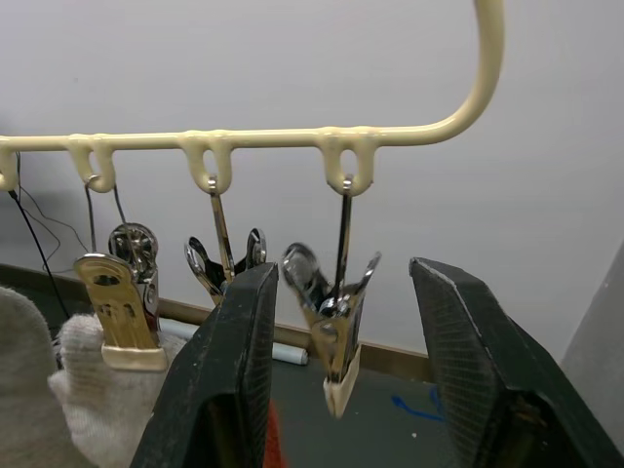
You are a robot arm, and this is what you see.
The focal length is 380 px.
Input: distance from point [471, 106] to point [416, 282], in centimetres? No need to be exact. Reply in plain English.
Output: The estimated distance from point [416, 282] to point [471, 106] is 6 centimetres.
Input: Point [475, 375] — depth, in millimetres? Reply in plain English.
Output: In this image, the depth of point [475, 375] is roughly 68 millimetres.
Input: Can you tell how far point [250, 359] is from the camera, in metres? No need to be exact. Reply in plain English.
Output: The depth of point [250, 359] is 0.07 metres.
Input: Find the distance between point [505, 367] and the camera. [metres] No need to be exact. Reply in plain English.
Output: Point [505, 367] appears at a camera distance of 0.06 metres.
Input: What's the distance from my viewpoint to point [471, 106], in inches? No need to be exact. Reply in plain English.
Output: The z-distance from the camera to point [471, 106] is 5 inches.
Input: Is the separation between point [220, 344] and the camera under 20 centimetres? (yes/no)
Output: Yes
